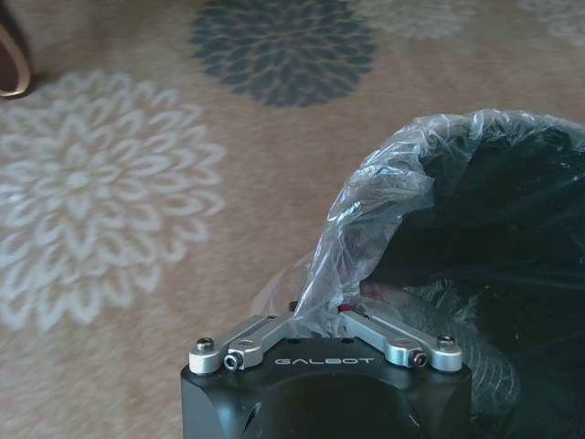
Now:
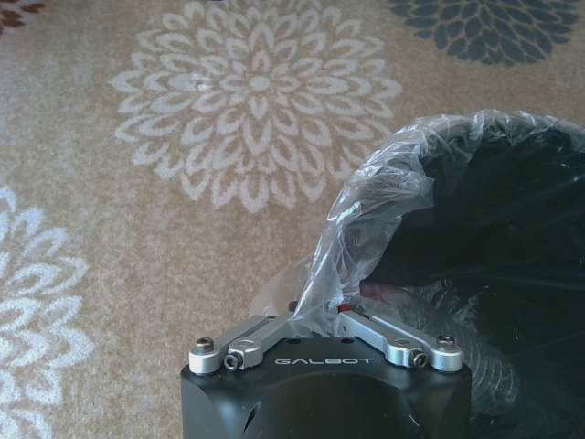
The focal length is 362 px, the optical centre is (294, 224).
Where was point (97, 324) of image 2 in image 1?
out of view
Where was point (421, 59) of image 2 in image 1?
[241, 116]
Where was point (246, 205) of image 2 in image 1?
[78, 317]
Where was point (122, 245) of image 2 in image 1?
out of view
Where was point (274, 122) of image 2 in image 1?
[98, 218]
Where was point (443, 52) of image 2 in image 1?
[261, 104]
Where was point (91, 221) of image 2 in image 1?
out of view
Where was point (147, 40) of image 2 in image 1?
out of view
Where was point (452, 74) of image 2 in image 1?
[272, 124]
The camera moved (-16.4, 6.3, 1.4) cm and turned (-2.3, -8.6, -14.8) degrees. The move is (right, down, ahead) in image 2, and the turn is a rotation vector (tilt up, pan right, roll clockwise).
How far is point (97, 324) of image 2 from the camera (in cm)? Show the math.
Same point in image 1: out of view, so can't triangulate
Depth ≈ 43.5 cm
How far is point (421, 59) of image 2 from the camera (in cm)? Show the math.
Same point in image 1: (241, 116)
Lens distortion: small
Corrected for the turn = (241, 116) rotated by (2.3, 8.6, 14.8) degrees = (326, 98)
Shift in x = 326 − 421 = -95 px
Pixels from centre = 326 − 294 = 32 px
Depth = (focal length × move right − pixels from centre × move ahead) / shift = (362 × (-16.4) − 32 × 1.4) / (-95) = (-5936.8 − 44.8) / (-95) = -5981.6 / (-95) = 63.0 cm
